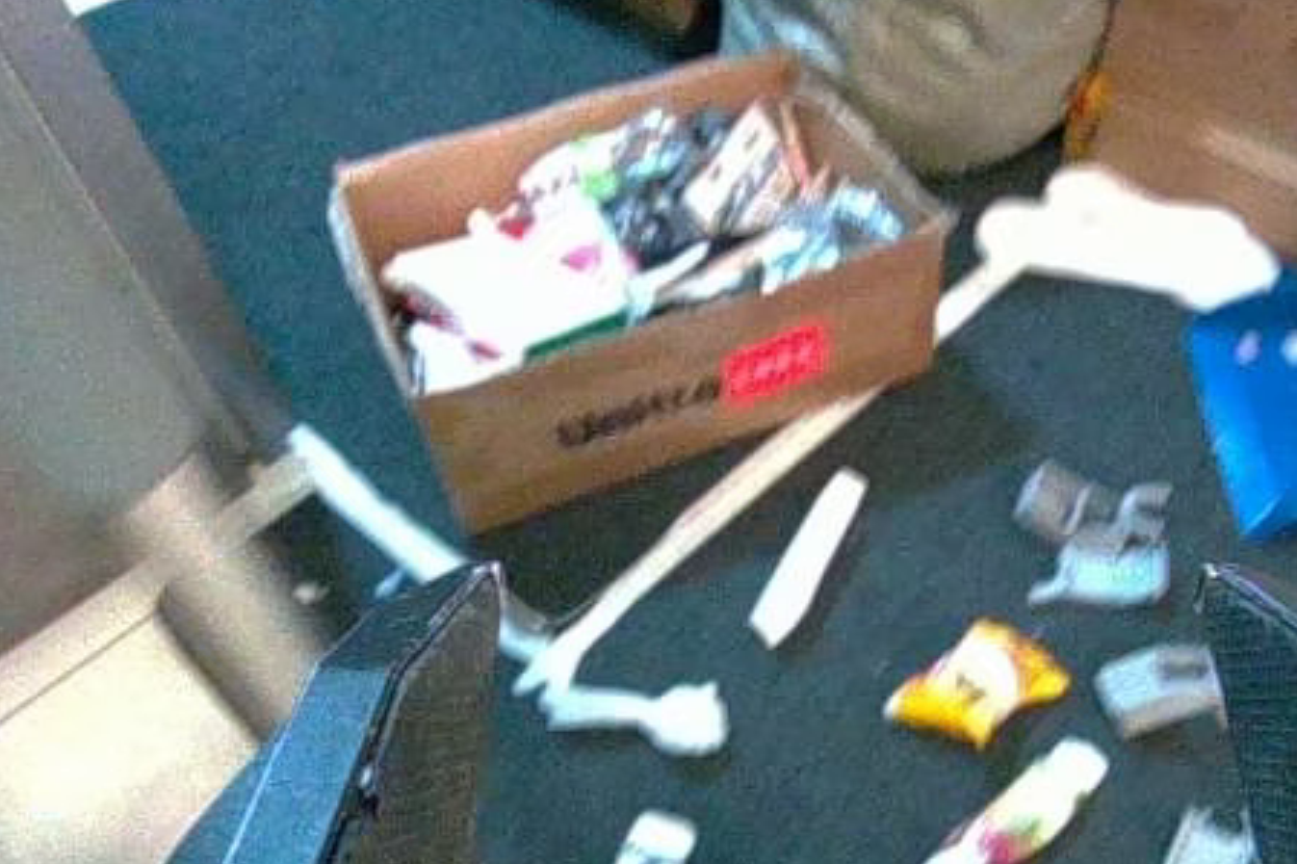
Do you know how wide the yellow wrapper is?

6.5 cm

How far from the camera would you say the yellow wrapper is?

87.0 cm

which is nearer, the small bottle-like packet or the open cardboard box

The small bottle-like packet

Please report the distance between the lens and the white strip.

96.6 cm

